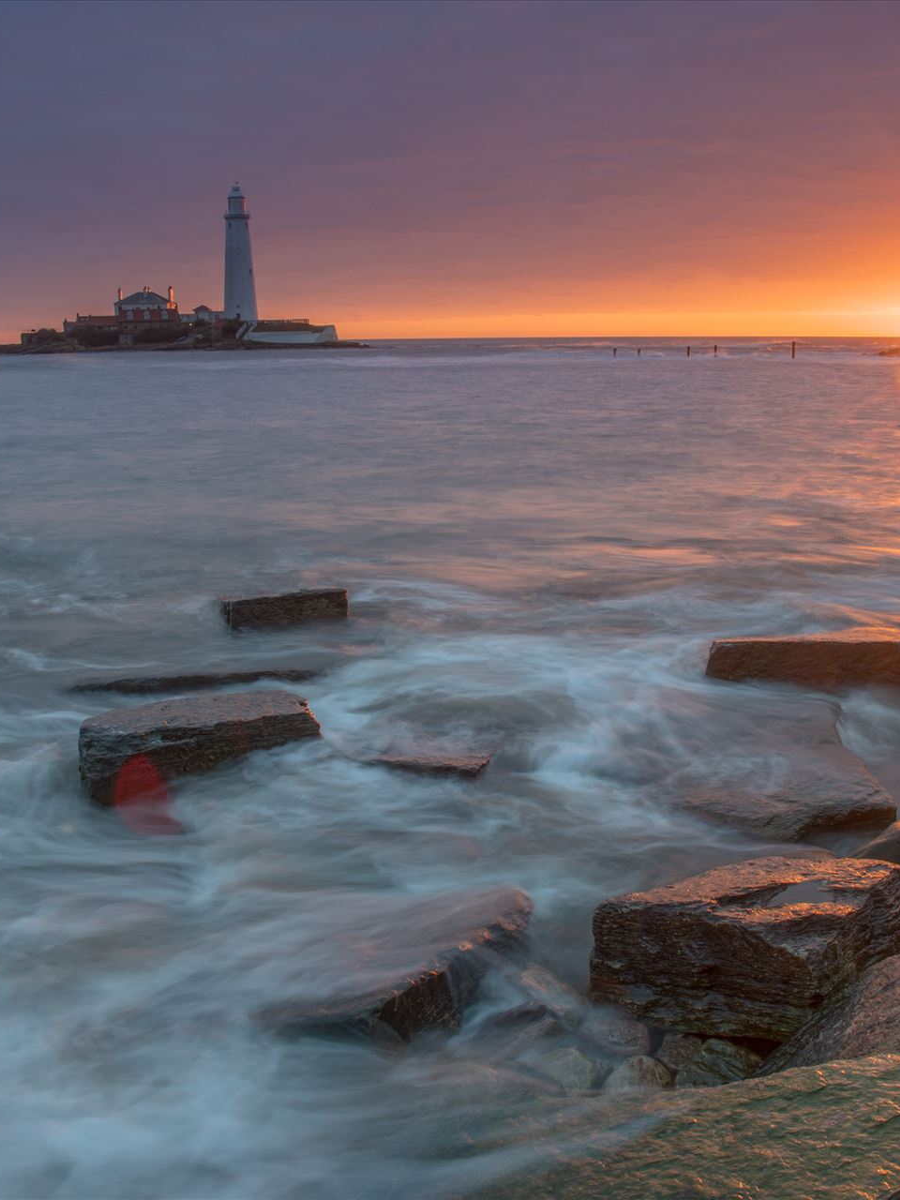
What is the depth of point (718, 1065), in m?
2.92
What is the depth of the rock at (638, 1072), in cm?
290.2
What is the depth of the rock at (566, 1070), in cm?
298.0
